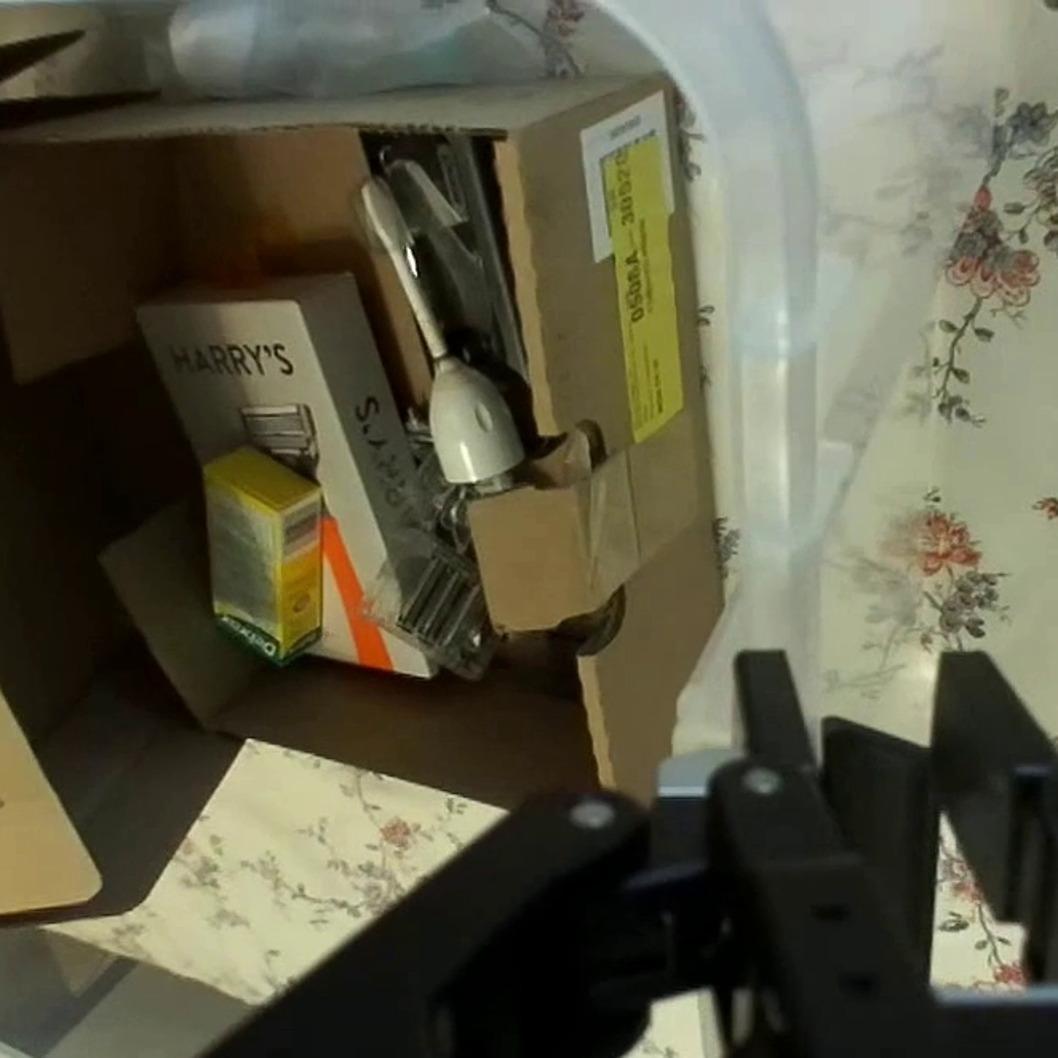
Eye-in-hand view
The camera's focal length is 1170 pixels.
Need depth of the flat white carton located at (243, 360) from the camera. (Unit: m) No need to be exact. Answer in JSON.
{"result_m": 0.52}
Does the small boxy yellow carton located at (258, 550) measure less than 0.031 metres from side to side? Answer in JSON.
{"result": false}
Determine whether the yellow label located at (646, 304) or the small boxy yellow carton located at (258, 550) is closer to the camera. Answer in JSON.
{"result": "yellow label"}
